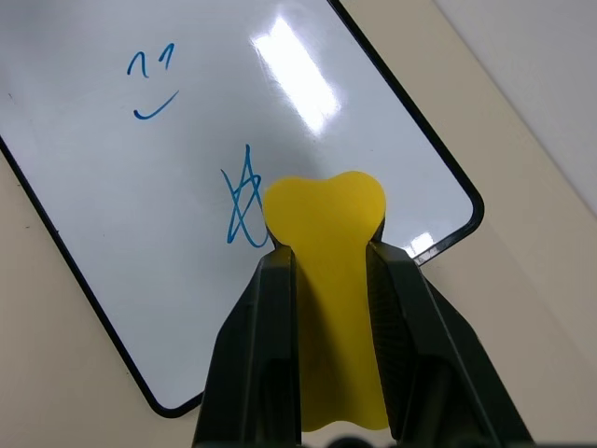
Could you estimate how far the surface at column 270, row 30 is from the camera?
0.204 m

Compared to the surface at column 337, row 259, how much farther from the lens is the surface at column 248, row 201?
0.104 m

Give me the depth of the star at column 240, row 209.
0.198 m

